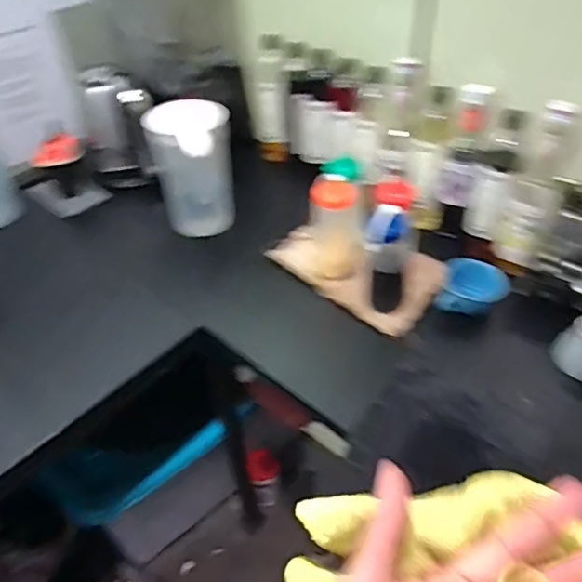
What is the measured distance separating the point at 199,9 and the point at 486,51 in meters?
0.60

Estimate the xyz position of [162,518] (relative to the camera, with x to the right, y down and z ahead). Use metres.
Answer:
(-0.355, 0.627, 1.516)

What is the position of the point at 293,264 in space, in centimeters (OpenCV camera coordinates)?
(0.5, -5.1, 103.5)

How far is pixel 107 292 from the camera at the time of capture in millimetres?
1083

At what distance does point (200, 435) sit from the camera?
1279mm

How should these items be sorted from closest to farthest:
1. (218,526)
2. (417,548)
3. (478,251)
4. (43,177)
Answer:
1. (417,548)
2. (478,251)
3. (43,177)
4. (218,526)

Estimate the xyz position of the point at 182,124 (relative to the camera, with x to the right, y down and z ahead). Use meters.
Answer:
(-0.189, -0.291, 0.953)

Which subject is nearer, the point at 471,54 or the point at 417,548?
the point at 417,548

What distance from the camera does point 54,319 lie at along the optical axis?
3.330 feet

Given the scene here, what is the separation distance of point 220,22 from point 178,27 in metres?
0.09

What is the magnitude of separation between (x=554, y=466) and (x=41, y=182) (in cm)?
116.7

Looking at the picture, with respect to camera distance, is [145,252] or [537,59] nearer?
[537,59]

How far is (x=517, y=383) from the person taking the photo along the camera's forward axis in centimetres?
79.8

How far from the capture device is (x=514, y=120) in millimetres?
870

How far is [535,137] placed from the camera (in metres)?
0.84

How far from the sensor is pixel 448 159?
0.97 meters

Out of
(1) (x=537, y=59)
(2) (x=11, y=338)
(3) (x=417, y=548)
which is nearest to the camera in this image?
(3) (x=417, y=548)

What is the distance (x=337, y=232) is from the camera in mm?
1040

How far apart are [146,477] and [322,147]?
0.83 metres

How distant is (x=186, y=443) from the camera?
1260 mm

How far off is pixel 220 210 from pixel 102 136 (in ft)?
1.19

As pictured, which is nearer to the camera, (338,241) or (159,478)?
(338,241)

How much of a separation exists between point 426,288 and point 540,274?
190mm
